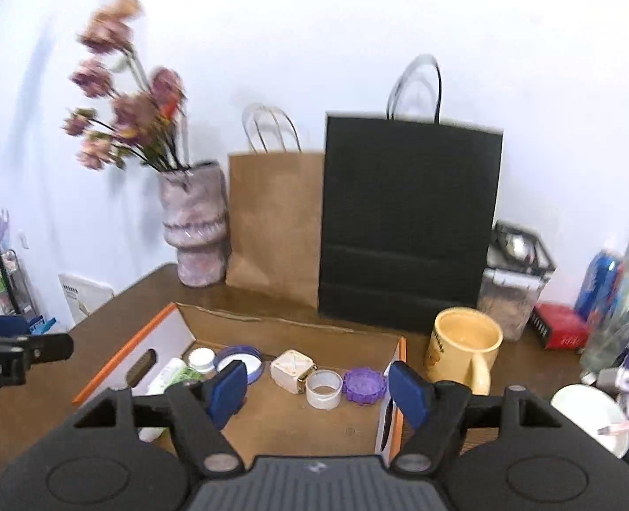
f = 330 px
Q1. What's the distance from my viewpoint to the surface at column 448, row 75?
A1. Looks like 0.447 m.

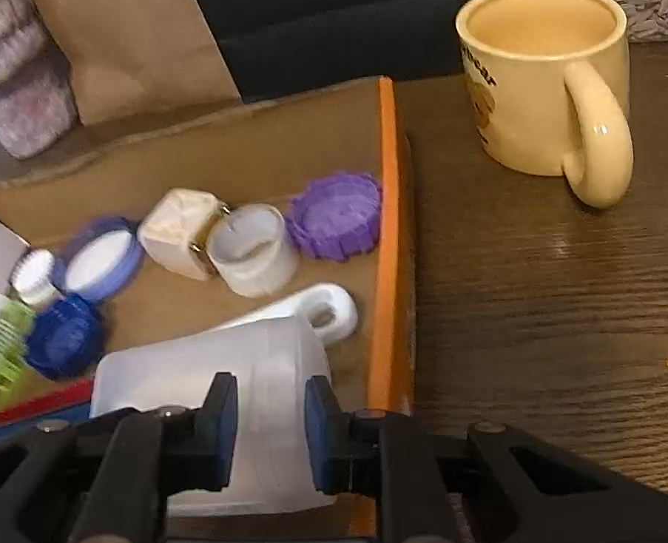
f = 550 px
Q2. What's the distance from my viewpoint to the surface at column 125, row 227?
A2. Looks like 0.347 m.

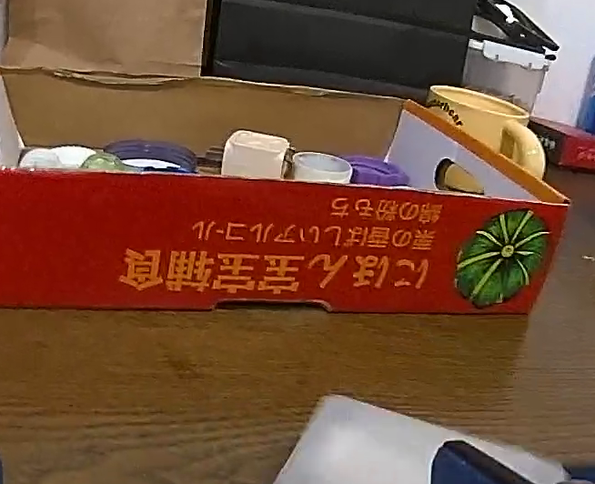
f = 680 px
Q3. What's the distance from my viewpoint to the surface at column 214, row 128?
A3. Looks like 0.515 m.

